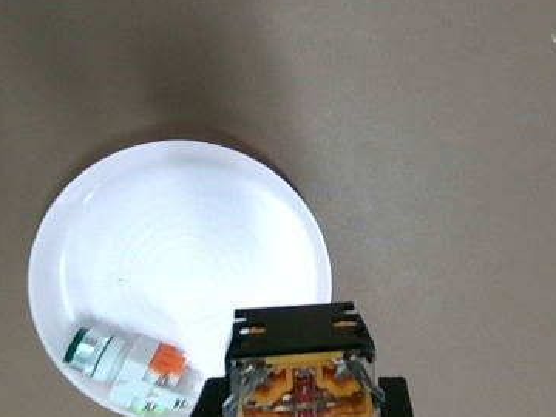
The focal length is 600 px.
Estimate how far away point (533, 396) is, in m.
0.43
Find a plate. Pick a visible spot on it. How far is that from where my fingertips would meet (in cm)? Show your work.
Where the fingertips would meet: pixel (305, 408), depth ~ 16.4 cm
Plate: pixel (178, 233), depth ~ 37.9 cm
Ahead = object depth - fingertip depth = 37.9 - 16.4 = 21.5 cm
Right of the fingertips ~ -9.5 cm
Down from the fingertips ~ -3.2 cm
Straight-line distance = sqrt(ahead**2 + right**2 + down**2) = sqrt(21.5**2 + (-9.5)**2 + (-3.2)**2) = 23.7 cm
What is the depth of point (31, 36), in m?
0.35
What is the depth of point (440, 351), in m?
0.42
